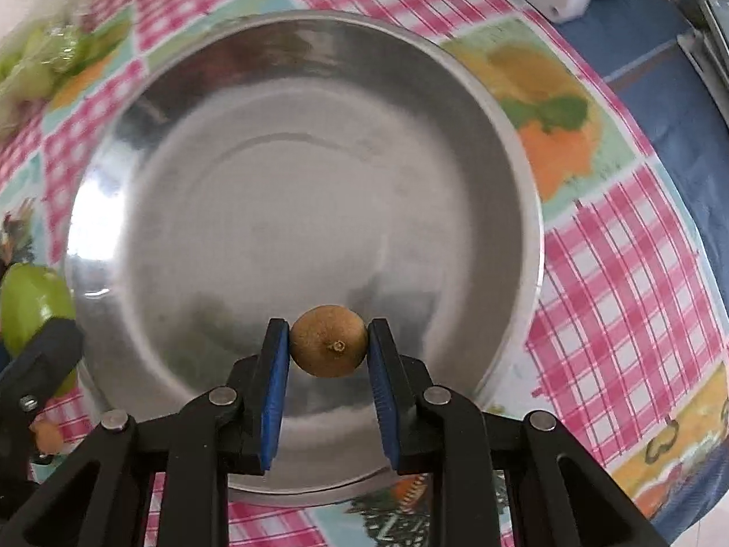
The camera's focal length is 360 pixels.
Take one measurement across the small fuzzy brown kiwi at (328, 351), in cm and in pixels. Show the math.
True size ≈ 2.4 cm
Opposite edges: (328, 305), (328, 378)
Size in pixels = 378 - 305 = 73 px
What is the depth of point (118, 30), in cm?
24.9
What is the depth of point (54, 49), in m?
0.210
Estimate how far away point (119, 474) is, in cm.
5.0
